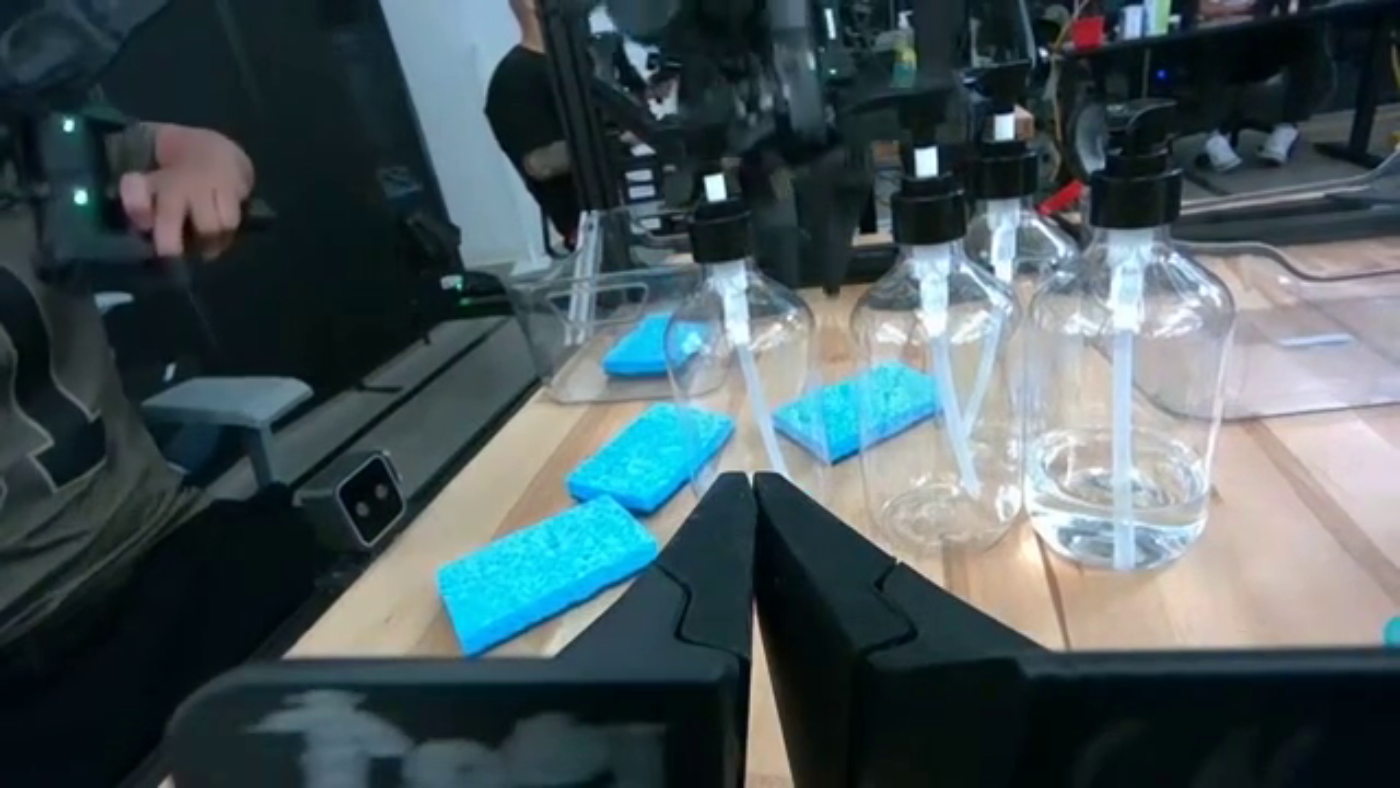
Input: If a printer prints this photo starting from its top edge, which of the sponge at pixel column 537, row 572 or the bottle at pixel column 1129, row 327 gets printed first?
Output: The bottle
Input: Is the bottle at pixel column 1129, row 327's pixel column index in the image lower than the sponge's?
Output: No
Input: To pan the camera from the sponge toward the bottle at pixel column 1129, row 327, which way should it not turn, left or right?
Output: Left
